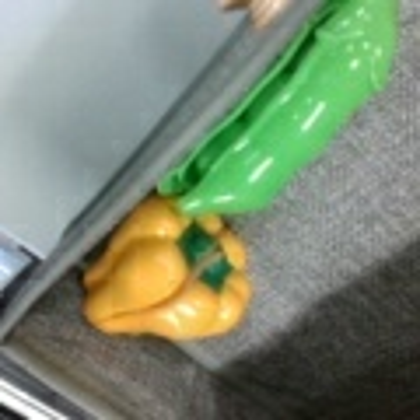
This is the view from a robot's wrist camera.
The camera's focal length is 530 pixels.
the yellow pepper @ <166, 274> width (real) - 2.0 inches.
